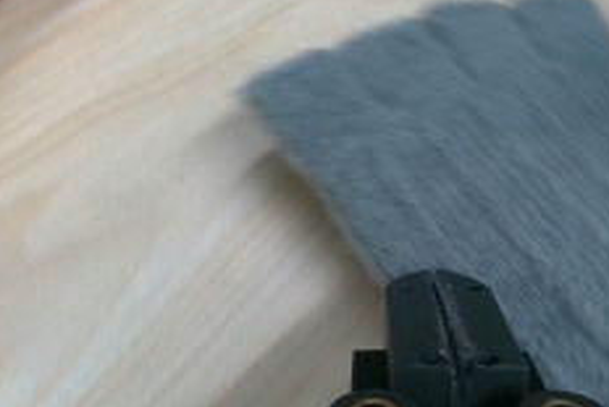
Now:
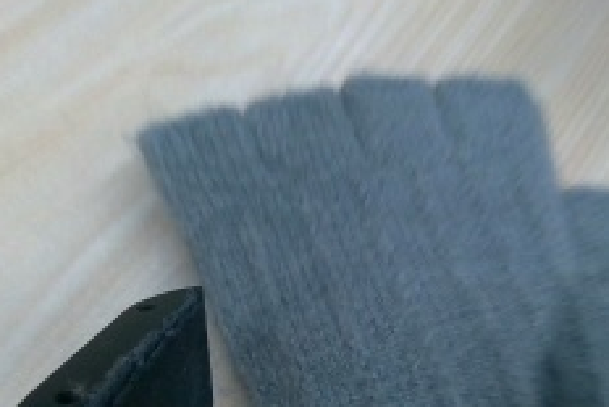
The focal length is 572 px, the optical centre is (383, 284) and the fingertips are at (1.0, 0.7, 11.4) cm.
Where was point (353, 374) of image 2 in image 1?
[542, 283]
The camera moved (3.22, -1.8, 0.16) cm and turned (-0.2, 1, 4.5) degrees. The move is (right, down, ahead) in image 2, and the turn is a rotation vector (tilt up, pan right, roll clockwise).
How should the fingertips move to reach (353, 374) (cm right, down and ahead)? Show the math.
Match in image 1: (542, 283)
Lens distortion: small
Without the rotation = (542, 283) rotated by (0.2, -1, -4.5) degrees = (531, 269)
Parallax in x = 531 - 353 = 178 px
Pixels from centre = 531 - 383 = 148 px
Depth = (focal length · move right - pixels from centre · move ahead) / parallax = (572 · 3.22 - 148 · 0.16) / 178 = (1841.84 - 23.68) / 178 = 1818.16 / 178 = 10.2 cm
Right of the camera = (x - centre x) · depth / focal length = (353 - 383) · 10.2 / 572 = -0.5 cm
Down from the camera = (y - centre y) · depth / focal length = (374 - 284) · 10.2 / 572 = 1.6 cm
Offset = (right, down, depth) - fingertips = (-0.5, 1.6, 10.2) - (1.0, 0.7, 11.4) = (-1.5, 0.9, -1.2) cm
Between the fingers? yes
